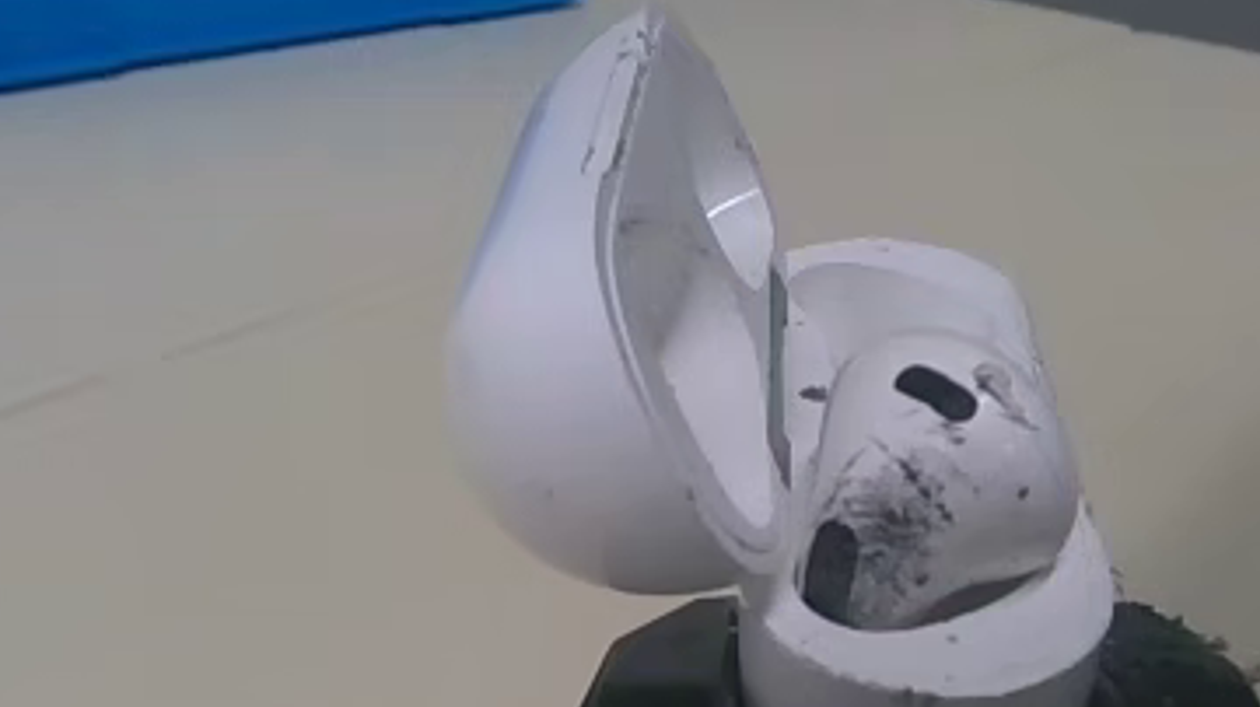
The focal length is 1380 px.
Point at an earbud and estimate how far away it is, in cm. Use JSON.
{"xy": [943, 495], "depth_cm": 6.9}
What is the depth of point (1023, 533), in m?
0.071
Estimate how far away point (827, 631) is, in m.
0.069
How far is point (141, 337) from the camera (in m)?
0.294
